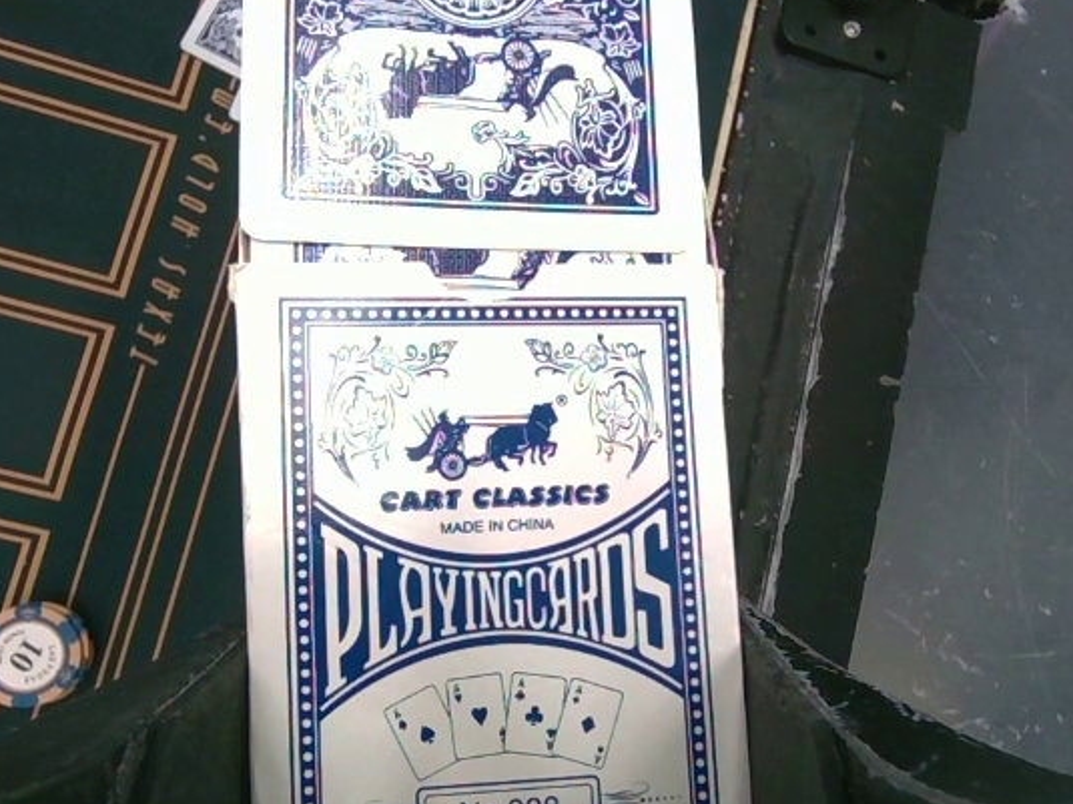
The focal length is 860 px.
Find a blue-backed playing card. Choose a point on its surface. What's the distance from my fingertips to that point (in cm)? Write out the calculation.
Where the fingertips would meet: pixel (510, 604), depth: about 14.8 cm
Blue-backed playing card: pixel (470, 105), depth: about 12.0 cm
Forward = object depth - fingertip depth = 12.0 - 14.8 = -2.8 cm
Right of the fingertips: about -0.4 cm
Down from the fingertips: about -7.4 cm
Distance = sqrt(forward^2 + right^2 + down^2) = sqrt((-2.8)^2 + (-0.4)^2 + (-7.4)^2) = 7.9 cm
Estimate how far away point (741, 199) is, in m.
0.433
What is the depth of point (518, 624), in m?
0.111
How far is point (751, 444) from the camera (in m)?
0.419
